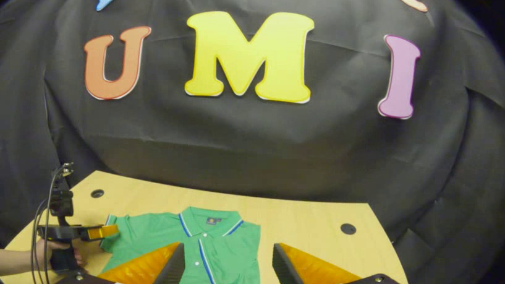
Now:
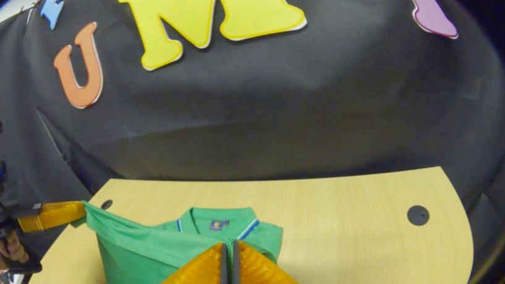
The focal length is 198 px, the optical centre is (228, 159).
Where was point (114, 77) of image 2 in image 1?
[150, 86]
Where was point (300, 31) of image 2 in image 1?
[302, 105]
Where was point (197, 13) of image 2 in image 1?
[245, 68]
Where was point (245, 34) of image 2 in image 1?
[269, 96]
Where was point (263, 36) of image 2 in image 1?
[280, 101]
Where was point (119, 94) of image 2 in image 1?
[148, 103]
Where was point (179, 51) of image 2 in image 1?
[220, 90]
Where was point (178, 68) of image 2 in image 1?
[213, 102]
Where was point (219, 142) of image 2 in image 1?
[221, 161]
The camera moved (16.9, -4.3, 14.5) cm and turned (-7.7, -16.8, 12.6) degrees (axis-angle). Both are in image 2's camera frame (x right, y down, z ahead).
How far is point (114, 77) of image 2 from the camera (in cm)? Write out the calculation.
Match in image 1: (150, 86)
Lens distortion: too large to triangulate
Depth ≈ 42.0 cm
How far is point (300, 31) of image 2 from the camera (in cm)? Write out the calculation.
Match in image 1: (302, 105)
Lens distortion: too large to triangulate
Depth ≈ 24.8 cm
